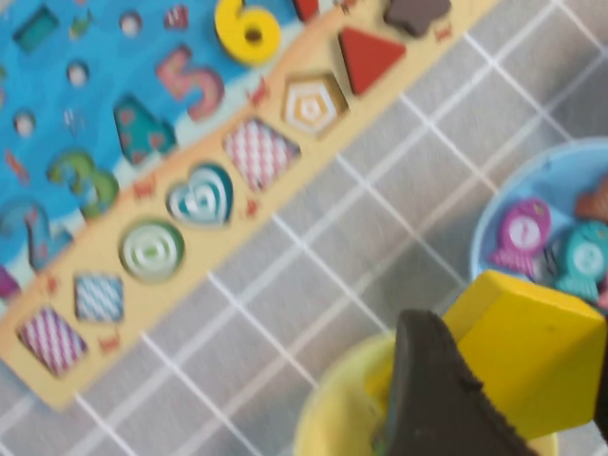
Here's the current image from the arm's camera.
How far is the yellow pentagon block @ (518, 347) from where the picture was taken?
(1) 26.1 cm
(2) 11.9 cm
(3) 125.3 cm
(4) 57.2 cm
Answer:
2
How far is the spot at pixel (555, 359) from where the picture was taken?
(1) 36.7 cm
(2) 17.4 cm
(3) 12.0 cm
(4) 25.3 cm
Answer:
3
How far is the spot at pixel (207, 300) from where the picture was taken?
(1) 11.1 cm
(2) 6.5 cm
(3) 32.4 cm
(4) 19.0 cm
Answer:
3
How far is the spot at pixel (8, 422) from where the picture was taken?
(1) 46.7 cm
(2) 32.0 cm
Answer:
2
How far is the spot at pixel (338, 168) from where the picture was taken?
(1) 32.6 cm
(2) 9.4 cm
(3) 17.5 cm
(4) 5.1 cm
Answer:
1
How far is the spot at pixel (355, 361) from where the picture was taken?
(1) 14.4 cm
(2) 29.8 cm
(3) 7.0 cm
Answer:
2
